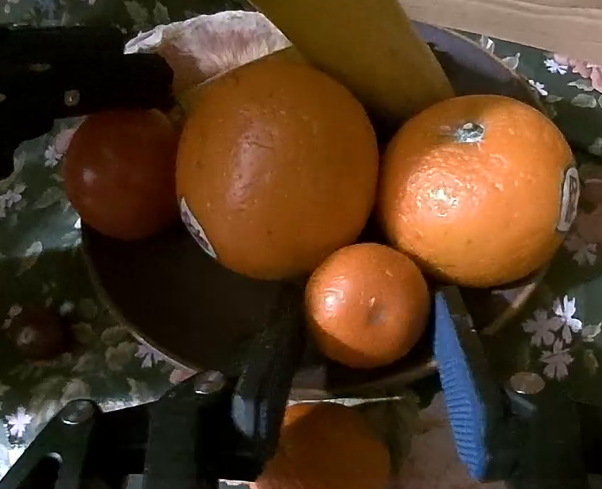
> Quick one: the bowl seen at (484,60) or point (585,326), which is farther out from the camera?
The bowl seen at (484,60).
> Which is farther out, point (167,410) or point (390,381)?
Point (390,381).
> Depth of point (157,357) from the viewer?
149 mm.
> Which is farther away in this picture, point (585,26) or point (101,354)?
Point (585,26).
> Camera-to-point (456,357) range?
90 mm.
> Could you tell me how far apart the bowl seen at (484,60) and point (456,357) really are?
150 mm.
